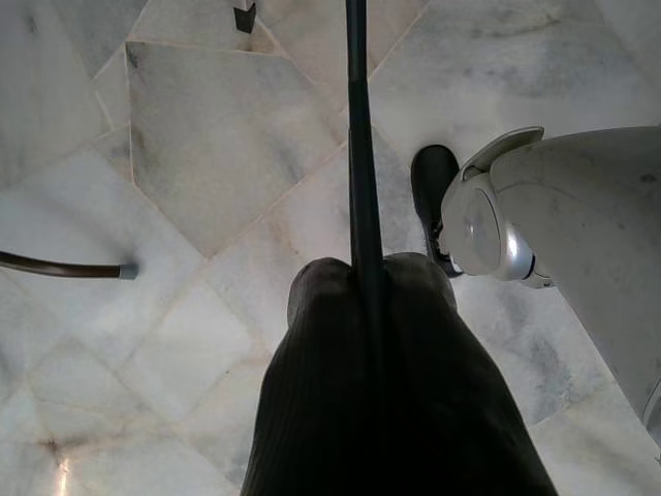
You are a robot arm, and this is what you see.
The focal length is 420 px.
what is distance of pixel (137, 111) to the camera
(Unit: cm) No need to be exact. 64 centimetres
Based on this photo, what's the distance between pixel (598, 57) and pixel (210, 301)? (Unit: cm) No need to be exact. 68 centimetres
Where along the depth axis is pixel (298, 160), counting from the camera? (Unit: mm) 632 millimetres
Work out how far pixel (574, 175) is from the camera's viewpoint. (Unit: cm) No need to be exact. 19 centimetres
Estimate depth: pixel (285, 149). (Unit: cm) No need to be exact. 63 centimetres
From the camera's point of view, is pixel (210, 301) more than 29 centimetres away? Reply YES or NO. YES
